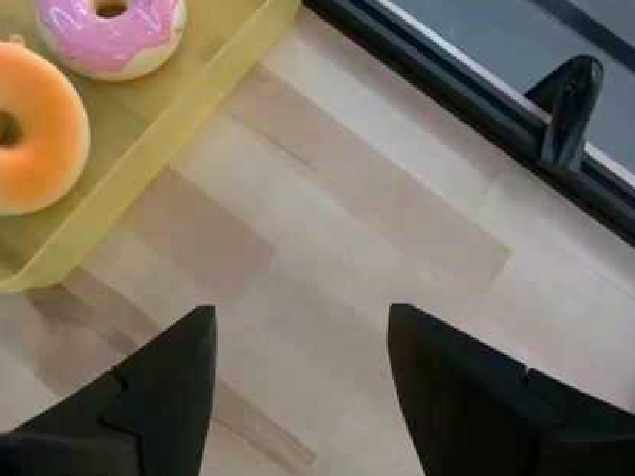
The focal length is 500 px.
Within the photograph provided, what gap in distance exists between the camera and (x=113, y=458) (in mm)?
50

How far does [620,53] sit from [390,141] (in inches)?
60.13

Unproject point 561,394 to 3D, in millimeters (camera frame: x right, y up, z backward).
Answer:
(32, -21, -70)

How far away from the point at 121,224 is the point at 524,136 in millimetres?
245

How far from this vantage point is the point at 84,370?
0.810ft

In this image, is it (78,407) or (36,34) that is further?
(36,34)

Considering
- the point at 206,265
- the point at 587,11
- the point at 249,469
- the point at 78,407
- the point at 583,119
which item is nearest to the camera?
the point at 78,407

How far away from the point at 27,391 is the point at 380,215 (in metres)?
0.216

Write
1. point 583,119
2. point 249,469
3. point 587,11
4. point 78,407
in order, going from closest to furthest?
point 78,407 → point 249,469 → point 583,119 → point 587,11

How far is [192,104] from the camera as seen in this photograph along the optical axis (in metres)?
0.250

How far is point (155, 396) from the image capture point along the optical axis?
0.212ft

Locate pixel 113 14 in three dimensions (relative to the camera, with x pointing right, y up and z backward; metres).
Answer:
(-0.118, 0.129, -0.280)

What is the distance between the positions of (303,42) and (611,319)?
254 mm

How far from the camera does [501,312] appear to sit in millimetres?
304

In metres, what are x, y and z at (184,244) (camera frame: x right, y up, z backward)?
(-0.075, -0.004, -0.275)

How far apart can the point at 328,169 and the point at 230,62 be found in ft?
0.279

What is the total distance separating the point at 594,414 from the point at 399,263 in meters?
0.234

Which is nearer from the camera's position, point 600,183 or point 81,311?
point 81,311

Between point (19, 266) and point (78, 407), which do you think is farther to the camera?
point (19, 266)

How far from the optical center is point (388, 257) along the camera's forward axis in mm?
298

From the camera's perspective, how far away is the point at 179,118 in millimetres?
246

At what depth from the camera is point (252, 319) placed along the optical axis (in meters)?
0.272

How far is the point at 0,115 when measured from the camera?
0.759 ft
